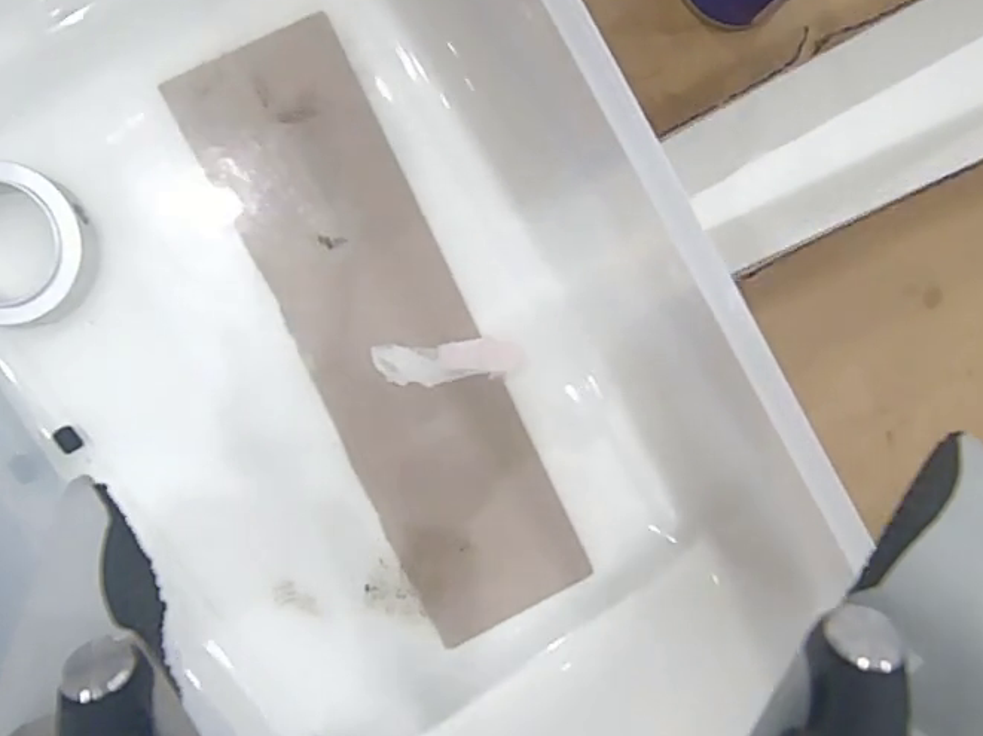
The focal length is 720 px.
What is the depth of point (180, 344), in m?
0.235
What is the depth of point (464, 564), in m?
0.260
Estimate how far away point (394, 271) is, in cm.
24.3
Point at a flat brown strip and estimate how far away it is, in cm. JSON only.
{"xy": [382, 350], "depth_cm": 24.6}
